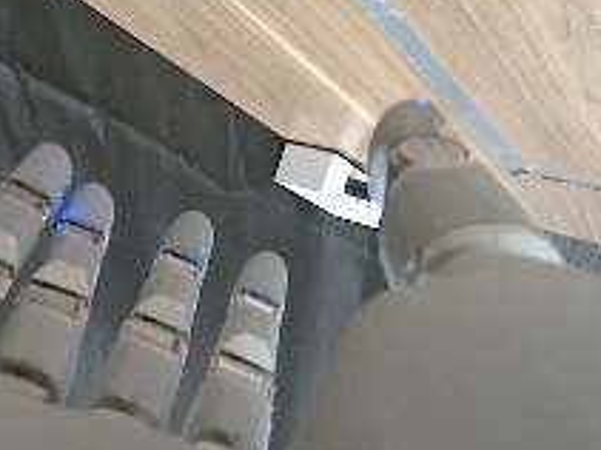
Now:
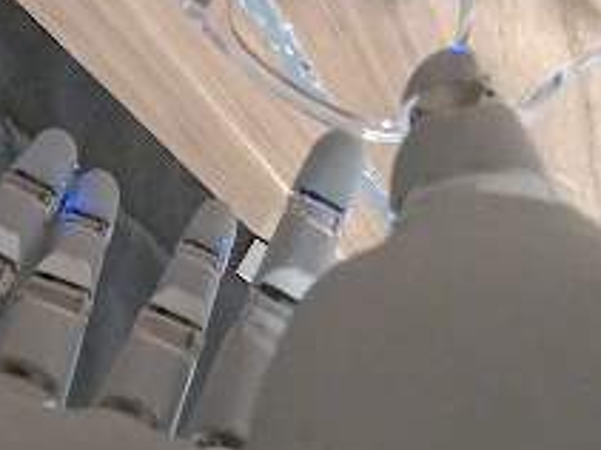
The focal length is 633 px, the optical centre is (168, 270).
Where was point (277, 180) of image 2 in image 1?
[292, 53]
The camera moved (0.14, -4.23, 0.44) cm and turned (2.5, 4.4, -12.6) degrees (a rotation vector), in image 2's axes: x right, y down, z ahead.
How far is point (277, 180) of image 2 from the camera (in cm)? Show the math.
Match in image 1: (292, 53)
Lens distortion: small, but non-square pixels can throw off triangulation
Depth: about 44.3 cm
